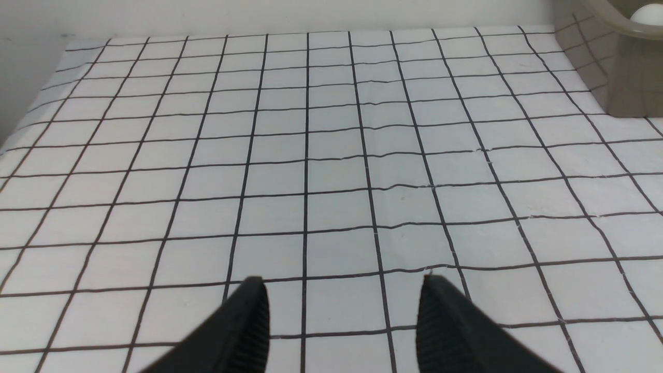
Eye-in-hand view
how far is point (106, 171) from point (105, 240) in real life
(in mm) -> 79 mm
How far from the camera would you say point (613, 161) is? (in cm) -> 36.2 cm
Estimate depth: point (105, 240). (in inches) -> 12.8 in
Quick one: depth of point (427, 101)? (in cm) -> 43.4 cm
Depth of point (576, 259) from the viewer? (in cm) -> 29.5 cm
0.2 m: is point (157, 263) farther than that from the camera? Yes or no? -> yes
